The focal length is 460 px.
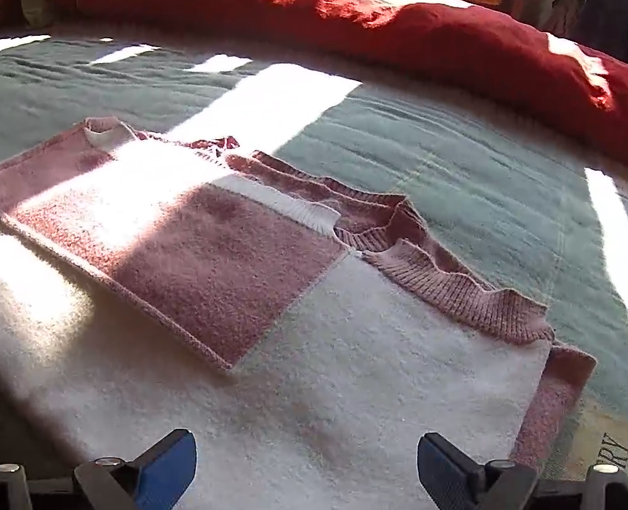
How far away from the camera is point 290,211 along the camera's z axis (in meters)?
0.32

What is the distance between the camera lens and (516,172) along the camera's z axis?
519 mm

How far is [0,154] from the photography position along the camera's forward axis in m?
0.42

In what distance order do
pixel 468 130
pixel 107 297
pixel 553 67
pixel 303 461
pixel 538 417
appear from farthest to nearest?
pixel 553 67
pixel 468 130
pixel 107 297
pixel 538 417
pixel 303 461

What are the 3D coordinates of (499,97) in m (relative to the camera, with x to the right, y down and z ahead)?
(0.312, -0.279, 0.734)

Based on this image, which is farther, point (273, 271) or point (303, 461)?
point (273, 271)

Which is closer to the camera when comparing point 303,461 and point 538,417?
point 303,461

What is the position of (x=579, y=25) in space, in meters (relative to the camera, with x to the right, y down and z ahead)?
(0.856, -0.795, 1.238)

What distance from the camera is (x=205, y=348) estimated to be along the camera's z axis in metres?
0.23

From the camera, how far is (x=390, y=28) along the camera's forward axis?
2.503ft

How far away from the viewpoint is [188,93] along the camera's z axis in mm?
585

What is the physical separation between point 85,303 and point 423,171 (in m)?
0.34

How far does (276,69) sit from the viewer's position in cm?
71.5

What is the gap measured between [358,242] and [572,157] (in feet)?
1.58

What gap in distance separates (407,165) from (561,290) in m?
0.20

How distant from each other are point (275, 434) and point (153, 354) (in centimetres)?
7.7

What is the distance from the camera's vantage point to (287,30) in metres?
0.83

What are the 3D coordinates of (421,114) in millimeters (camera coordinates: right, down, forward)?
(143, -193, 609)

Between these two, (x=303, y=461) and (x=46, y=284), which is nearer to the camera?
(x=303, y=461)

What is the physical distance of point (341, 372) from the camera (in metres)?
0.23

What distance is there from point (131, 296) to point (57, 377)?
62mm

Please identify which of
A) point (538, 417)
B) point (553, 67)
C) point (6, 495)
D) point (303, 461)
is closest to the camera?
point (6, 495)

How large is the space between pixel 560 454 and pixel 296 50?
0.81m
